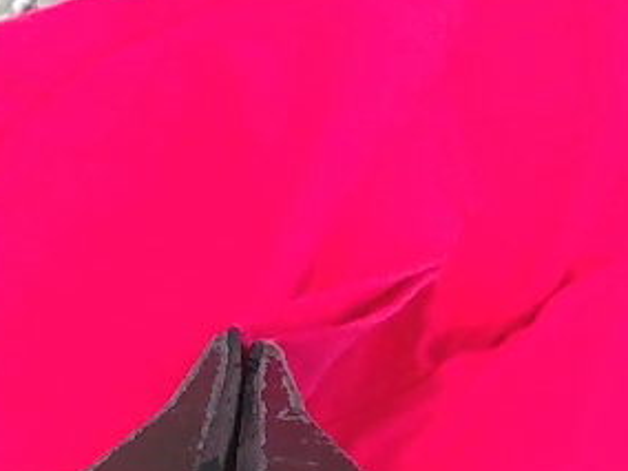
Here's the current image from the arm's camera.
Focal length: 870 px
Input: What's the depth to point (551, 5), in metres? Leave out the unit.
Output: 0.334
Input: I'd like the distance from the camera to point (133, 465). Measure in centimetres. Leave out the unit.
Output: 9.0
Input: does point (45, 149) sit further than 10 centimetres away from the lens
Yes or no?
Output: Yes.
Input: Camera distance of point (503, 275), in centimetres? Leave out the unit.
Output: 30.6
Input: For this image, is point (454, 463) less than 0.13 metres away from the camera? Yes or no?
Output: No.
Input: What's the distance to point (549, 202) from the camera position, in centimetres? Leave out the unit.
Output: 31.8
